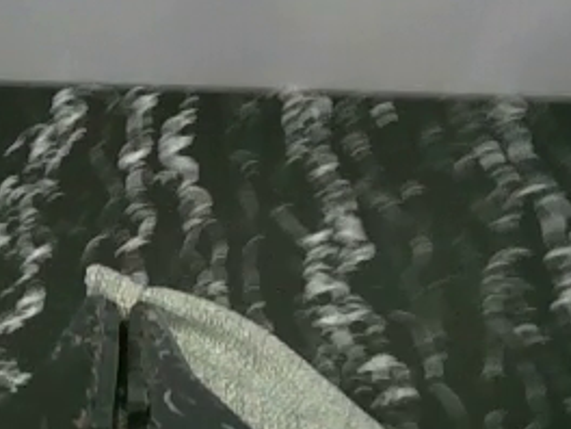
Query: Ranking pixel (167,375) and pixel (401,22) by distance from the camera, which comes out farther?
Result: Pixel (401,22)
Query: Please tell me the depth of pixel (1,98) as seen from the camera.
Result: Approximately 0.789 meters
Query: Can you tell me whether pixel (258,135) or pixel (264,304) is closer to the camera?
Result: Pixel (264,304)
